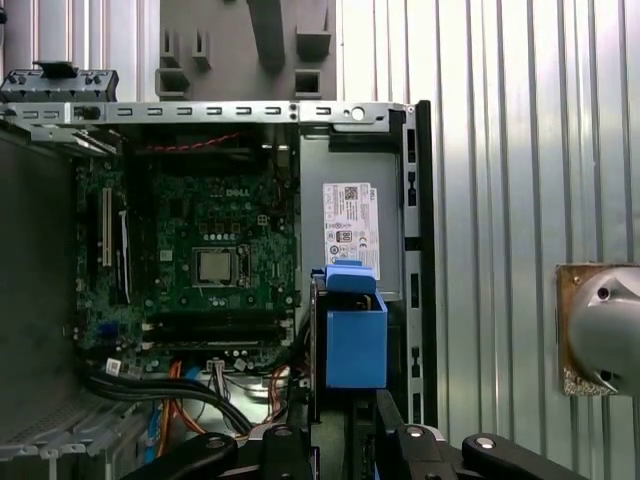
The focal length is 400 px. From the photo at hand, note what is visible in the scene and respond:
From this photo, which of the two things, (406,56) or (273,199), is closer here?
(273,199)

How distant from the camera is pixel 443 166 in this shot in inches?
18.86

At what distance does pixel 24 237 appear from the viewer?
1.178 ft

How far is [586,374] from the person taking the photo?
0.461m

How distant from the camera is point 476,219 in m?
0.479

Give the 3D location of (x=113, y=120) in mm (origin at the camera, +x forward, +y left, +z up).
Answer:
(290, 153, 92)

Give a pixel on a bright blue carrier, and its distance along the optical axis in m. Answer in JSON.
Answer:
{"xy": [355, 339], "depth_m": 0.130}

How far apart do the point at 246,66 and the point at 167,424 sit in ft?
1.308

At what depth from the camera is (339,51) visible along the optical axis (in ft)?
1.565

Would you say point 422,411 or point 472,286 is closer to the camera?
point 422,411

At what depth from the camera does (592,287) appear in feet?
1.489

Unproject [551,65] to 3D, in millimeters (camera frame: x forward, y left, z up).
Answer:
(489, -289, 225)

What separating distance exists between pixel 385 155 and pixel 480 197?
0.723 feet

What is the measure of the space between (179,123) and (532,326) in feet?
1.477

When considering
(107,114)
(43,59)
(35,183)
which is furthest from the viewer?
(43,59)

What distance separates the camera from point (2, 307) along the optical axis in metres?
0.330

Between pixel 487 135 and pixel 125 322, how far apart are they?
1.568ft

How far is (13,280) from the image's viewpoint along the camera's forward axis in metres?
0.344
